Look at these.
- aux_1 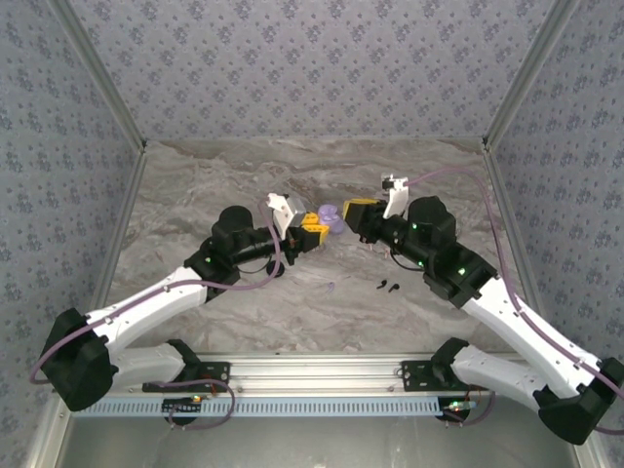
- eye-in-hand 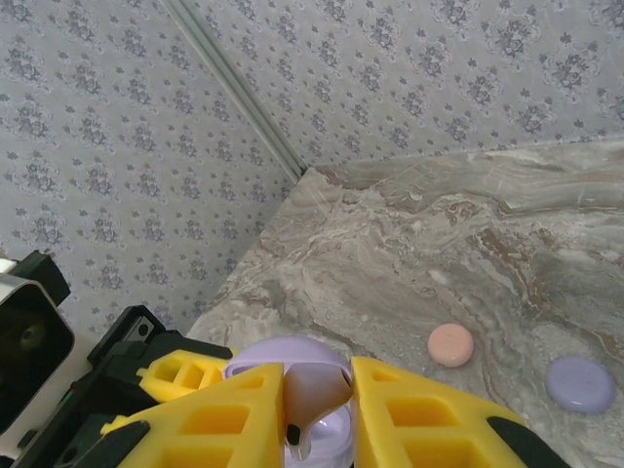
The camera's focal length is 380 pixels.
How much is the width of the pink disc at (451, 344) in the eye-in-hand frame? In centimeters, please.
I'd say 4.9 centimetres.

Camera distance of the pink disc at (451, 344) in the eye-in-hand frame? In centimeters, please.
Depth: 41.6 centimetres.

